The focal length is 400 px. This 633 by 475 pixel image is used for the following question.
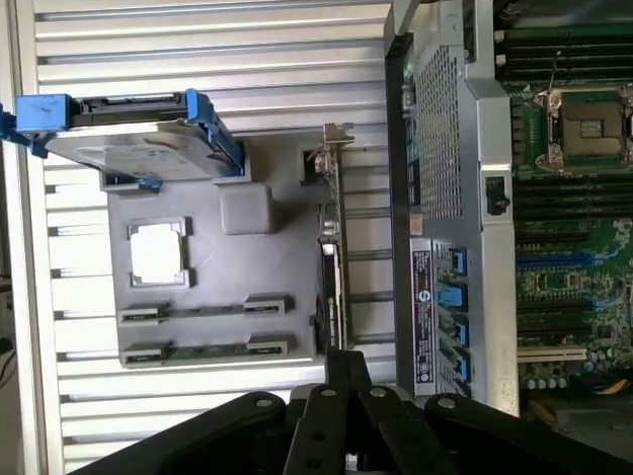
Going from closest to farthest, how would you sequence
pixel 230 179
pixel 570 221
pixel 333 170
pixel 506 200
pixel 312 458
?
pixel 312 458
pixel 506 200
pixel 333 170
pixel 230 179
pixel 570 221

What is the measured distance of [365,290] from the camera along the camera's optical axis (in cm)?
37.6

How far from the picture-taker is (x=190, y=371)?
0.376 meters

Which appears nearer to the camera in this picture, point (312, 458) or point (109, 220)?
point (312, 458)

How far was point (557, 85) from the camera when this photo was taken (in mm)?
353

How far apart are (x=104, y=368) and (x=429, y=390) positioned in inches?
12.02

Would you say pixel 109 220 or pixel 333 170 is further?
pixel 109 220

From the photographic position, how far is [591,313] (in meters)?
0.356

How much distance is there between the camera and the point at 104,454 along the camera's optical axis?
0.378 m

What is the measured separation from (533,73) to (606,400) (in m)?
0.293

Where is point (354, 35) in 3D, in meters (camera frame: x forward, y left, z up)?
(0.376, -0.036, 0.190)

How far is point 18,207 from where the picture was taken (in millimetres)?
370

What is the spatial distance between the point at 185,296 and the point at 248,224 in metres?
0.171

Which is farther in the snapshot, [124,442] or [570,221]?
[124,442]

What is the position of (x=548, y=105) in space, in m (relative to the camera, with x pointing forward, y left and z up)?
(0.350, -0.205, 0.116)

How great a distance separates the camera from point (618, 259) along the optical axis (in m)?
0.356

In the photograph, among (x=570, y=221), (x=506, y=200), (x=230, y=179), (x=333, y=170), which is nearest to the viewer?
(x=506, y=200)

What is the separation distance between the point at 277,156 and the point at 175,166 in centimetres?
9.7

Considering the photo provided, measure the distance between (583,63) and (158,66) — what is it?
1.272 feet

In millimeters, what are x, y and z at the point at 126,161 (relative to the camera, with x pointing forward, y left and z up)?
(278, 134, 53)

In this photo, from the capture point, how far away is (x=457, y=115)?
0.233m

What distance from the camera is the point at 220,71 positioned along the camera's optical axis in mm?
377

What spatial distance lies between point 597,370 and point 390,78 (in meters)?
0.317
